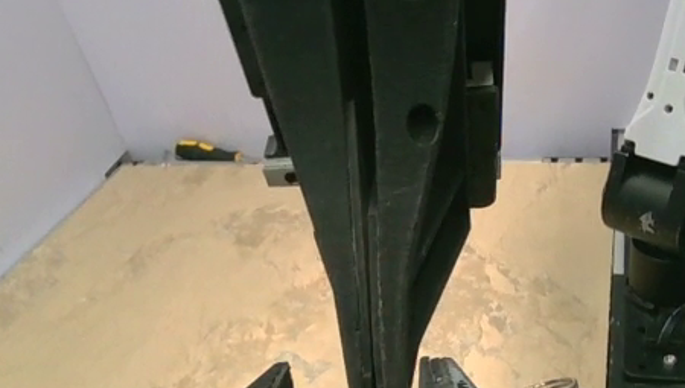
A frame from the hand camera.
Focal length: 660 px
how far between point (385, 162) and point (480, 95)
I need it in cm. Number only.
4.3
For this image, is point (603, 17) less than 40 cm away from the camera? Answer yes or no.
no
What's the depth to point (271, 76)? I need it in cm. Number only.
16.1
I want to know how far point (385, 162) is from the camera. I need it in cm. Number only.
16.1
